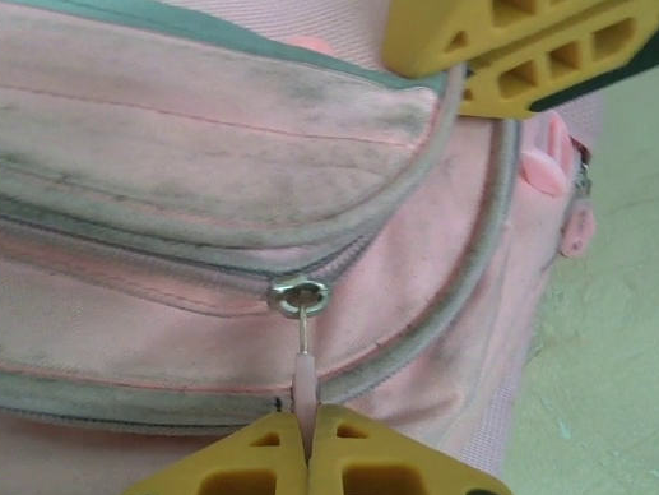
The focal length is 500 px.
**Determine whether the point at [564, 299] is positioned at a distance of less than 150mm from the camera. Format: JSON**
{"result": false}

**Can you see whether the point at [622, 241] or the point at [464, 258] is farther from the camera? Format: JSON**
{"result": "point at [622, 241]"}

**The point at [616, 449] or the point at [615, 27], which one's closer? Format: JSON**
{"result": "point at [615, 27]"}

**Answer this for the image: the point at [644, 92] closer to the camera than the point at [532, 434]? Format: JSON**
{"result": false}

